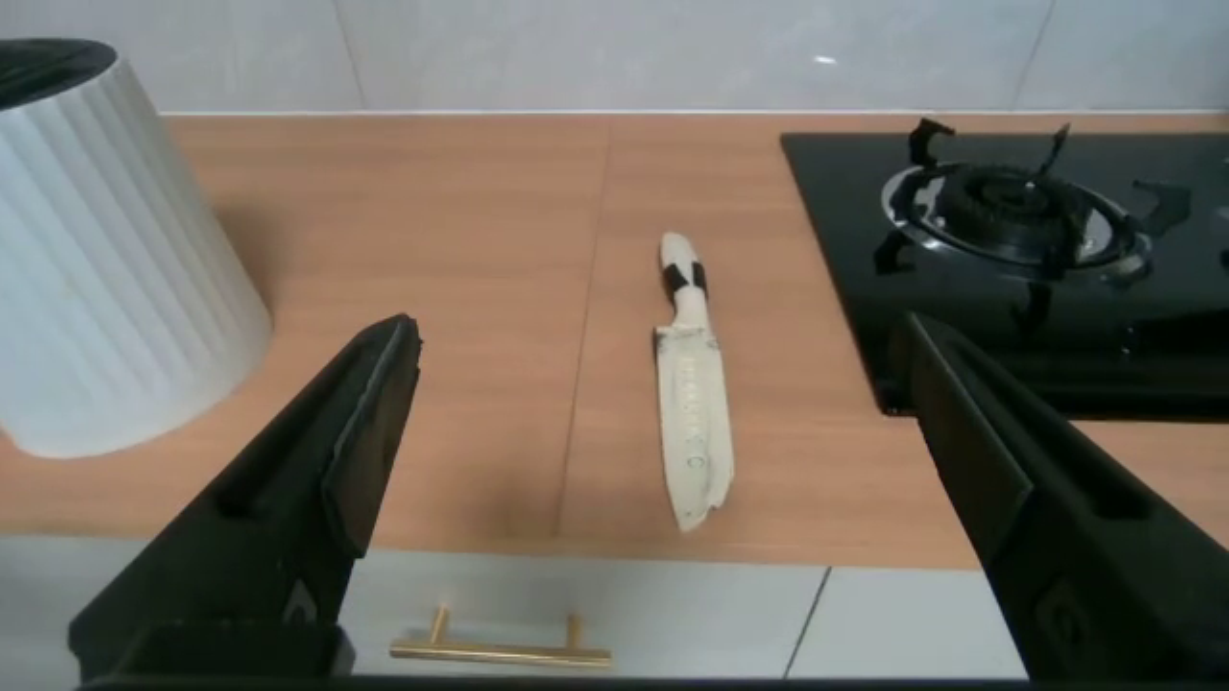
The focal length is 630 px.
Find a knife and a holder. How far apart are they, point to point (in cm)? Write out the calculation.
Knife: at (690, 392), depth ~ 38.8 cm
Holder: at (106, 260), depth ~ 32.5 cm
Offset in the image plane ~ 32.1 cm
Depth offset = 38.8 - 32.5 = 6.3 cm
Total distance = sqrt(offset in the image plane**2 + depth offset**2) = sqrt(32.1**2 + 6.3**2) = 32.7 cm
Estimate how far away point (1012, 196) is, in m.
0.556
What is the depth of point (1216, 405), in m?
0.391
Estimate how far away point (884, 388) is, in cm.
39.6
